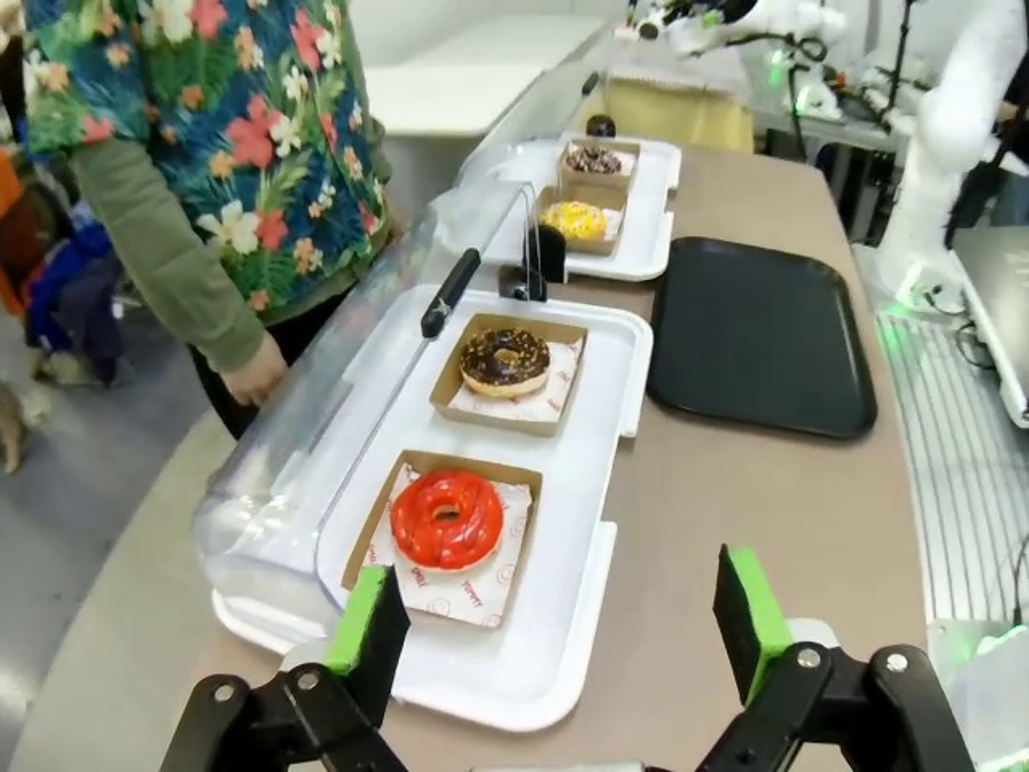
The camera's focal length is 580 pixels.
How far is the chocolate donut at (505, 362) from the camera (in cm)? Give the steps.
Real size ≈ 9.0 cm
Edge pixels: (460, 363), (549, 363)
Size in pixels = 549 - 460 = 89 px
Depth = focal length · real size / size in pixels = 580 · 9.0 / 89 = 58.7 cm
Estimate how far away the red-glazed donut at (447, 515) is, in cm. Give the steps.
Real size ≈ 9.0 cm
Edge pixels: (391, 520), (502, 520)
Size in pixels = 502 - 391 = 111 px
Depth = focal length · real size / size in pixels = 580 · 9.0 / 111 = 47.0 cm
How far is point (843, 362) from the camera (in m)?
0.615
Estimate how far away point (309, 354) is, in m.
0.403
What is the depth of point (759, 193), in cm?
90.9
